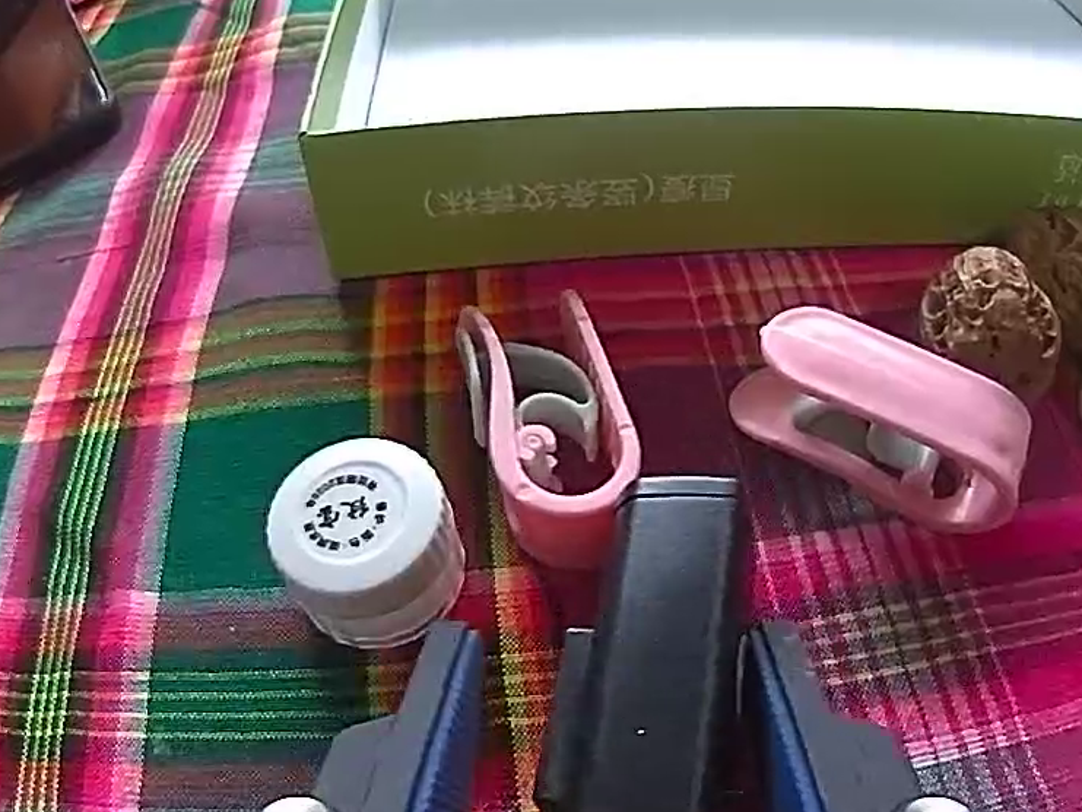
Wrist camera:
With the origin at the pink clip at (850, 399) and x increasing to the left in the image, is the black phone at (8, 97)'s x coordinate positive or negative?
A: negative
B: positive
B
Suppose a light puff of air blows the black phone at (8, 97) slightly toward the camera's left. Do the black phone at (8, 97) and the pink clip at (850, 399) end up closer together or further apart?
A: further apart
B: closer together
A
If this image loads line by line from the top down, which of the pink clip at (850, 399) or the black phone at (8, 97) appears on screen first?
A: the black phone
B: the pink clip
A
Suppose scene points in front of the lens get negative z values. Which object's z is the maximum of the two, the black phone at (8, 97) or the pink clip at (850, 399)?
A: the black phone
B: the pink clip
B
